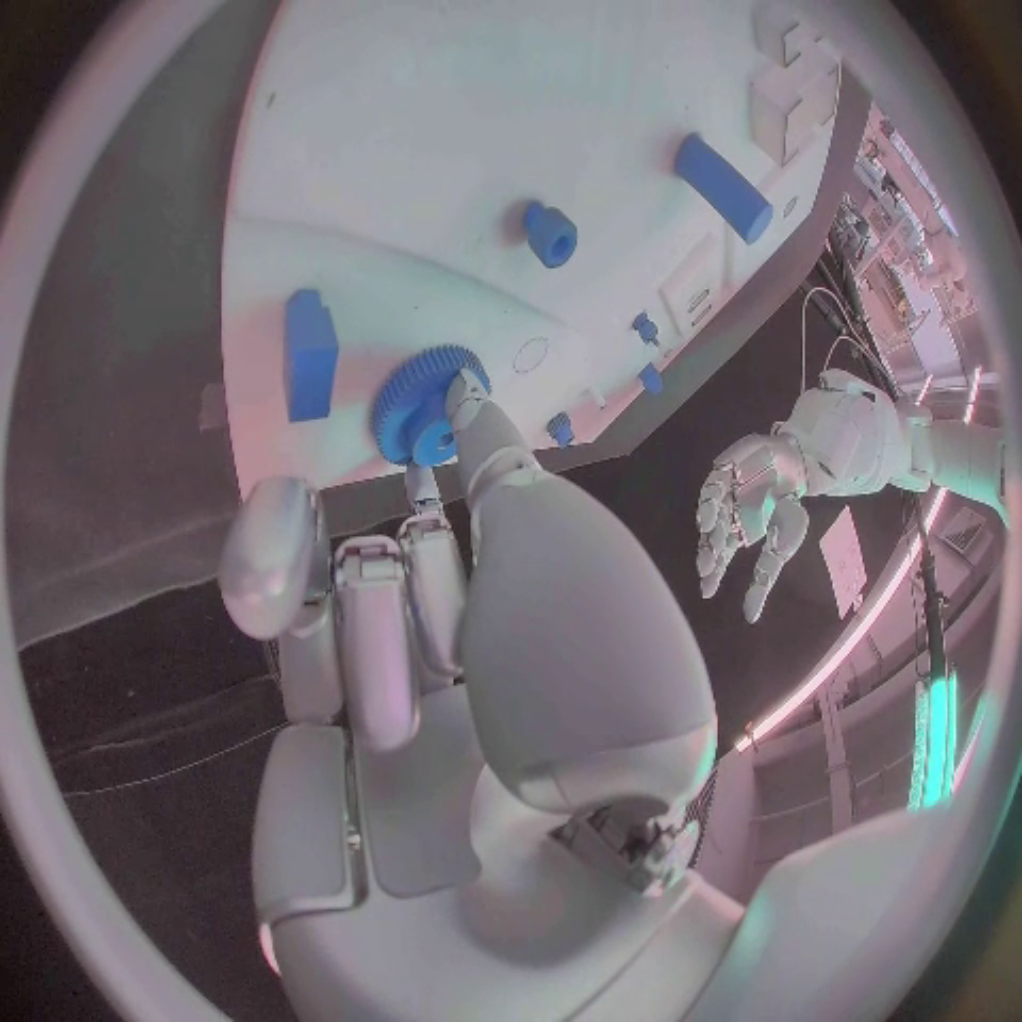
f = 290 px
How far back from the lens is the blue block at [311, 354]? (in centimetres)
roughly 5.7 cm

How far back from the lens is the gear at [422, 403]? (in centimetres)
roughly 11.9 cm

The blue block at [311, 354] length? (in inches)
roughly 1.2 in

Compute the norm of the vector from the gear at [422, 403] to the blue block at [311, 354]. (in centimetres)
roughly 6.4 cm

